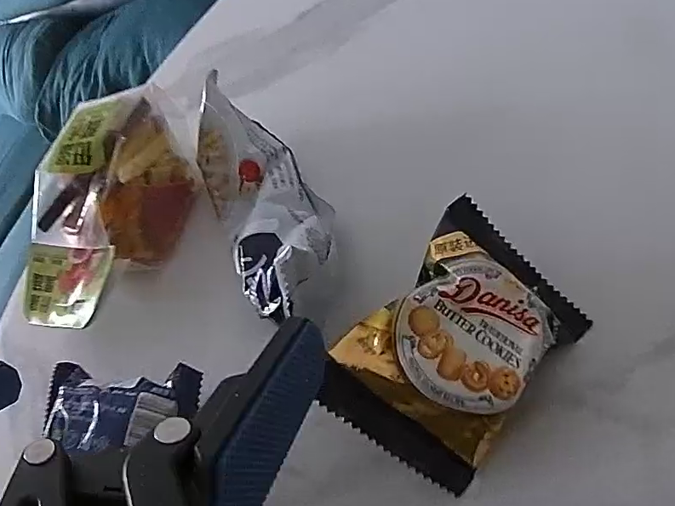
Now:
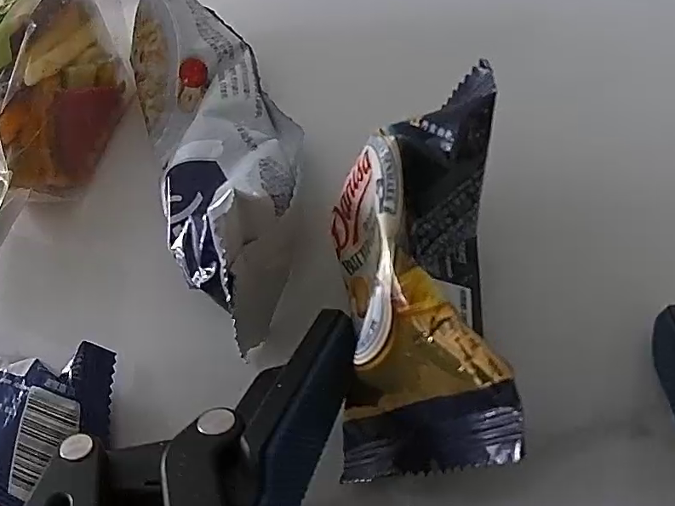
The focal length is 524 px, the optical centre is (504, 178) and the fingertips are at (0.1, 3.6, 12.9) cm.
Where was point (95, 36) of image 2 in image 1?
[168, 144]
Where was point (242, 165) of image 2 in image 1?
[293, 234]
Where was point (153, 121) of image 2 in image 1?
[221, 207]
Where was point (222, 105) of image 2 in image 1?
[274, 194]
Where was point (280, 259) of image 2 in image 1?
[325, 291]
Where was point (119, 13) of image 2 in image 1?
[184, 125]
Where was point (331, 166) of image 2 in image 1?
[356, 234]
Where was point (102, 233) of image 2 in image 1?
[185, 290]
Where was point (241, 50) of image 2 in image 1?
[283, 152]
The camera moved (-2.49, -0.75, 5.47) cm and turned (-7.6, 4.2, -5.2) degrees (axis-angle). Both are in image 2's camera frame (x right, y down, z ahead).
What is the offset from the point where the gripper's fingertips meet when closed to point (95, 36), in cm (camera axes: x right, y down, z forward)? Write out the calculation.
Match in image 1: (168, 144)
Lens distortion: too large to triangulate
Depth ≈ 14.0 cm
Right of the camera ≈ -14.6 cm
Down from the camera ≈ -5.1 cm
Offset = (right, down, depth) - fingertips = (-14.6, -5.1, 14.0) - (0.1, 3.6, 12.9) = (-14.7, -8.7, 1.1) cm
Would the fingertips close on that exact spot? no
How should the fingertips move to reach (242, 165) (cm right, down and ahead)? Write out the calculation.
Match in image 1: (293, 234)
Lens distortion: too large to triangulate
Depth ≈ 11.3 cm
Right of the camera ≈ -6.2 cm
Down from the camera ≈ -0.3 cm
Offset = (right, down, depth) - fingertips = (-6.2, -0.3, 11.3) - (0.1, 3.6, 12.9) = (-6.3, -3.9, -1.6) cm
Would the fingertips close on that exact spot? no
